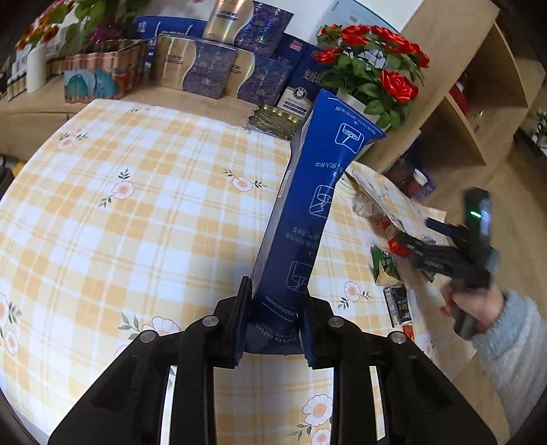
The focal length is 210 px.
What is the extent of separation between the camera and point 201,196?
25.4 cm

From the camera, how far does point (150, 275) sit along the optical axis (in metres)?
0.174

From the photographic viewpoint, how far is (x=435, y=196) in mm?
690

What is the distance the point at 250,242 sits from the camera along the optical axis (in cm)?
24.7

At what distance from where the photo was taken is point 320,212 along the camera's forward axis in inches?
3.61

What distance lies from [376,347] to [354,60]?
474mm

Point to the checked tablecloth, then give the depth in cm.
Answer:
[136,221], 19.7 cm

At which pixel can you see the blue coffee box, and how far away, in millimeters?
(307, 218), 92 millimeters

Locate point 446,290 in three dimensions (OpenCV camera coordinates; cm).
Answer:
(47.9, 17.3, 40.9)

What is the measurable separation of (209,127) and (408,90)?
1.355 feet

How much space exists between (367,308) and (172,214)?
0.930 ft

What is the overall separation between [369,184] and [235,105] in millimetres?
433

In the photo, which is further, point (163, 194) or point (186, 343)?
point (163, 194)

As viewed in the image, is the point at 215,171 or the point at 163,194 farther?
the point at 215,171

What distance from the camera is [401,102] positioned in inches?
12.21

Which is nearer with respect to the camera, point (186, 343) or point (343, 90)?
point (186, 343)

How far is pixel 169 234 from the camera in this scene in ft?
0.680

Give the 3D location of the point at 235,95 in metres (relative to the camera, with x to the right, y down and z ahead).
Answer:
(-0.114, -0.411, 0.558)

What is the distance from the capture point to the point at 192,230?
8.77 inches
